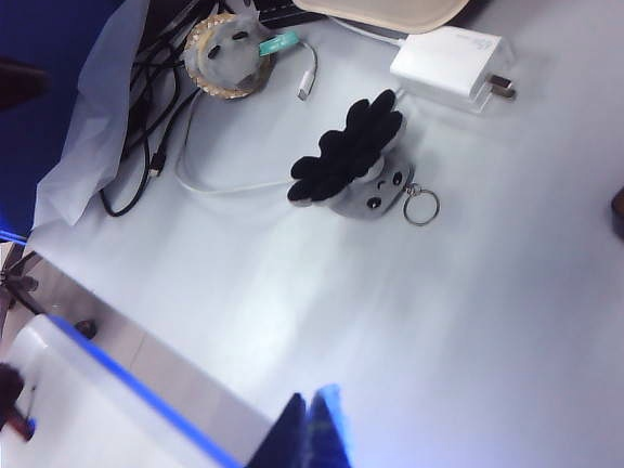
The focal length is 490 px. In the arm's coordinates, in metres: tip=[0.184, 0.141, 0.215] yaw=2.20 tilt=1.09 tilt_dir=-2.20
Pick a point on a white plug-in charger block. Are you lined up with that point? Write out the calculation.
White plug-in charger block: pixel (450, 64)
Where the gripper would land if lowered vertically: (537, 434)
Offset right in the picture ≈ -0.015 m
Offset up in the picture ≈ 0.212 m
Picture right, in the arm's axes = (cos(yaw), sin(yaw)) = (cos(2.20), sin(2.20)) = (-0.589, 0.808)
Picture up, in the arm's axes = (-sin(yaw), cos(yaw)) = (-0.808, -0.589)
Move = offset right · picture right + offset up · picture up = -0.015 · (-0.589, 0.808) + 0.212 · (-0.808, -0.589) = (-0.162, -0.137) m
New position = tip + move = (0.184, 0.141) + (-0.162, -0.137) = (0.022, 0.004) m
Length of the move = √((-0.162)² + (-0.137)²) = 0.212 m
Lined up (within 0.02 m)? 0.212 ≥ 0.02, so no
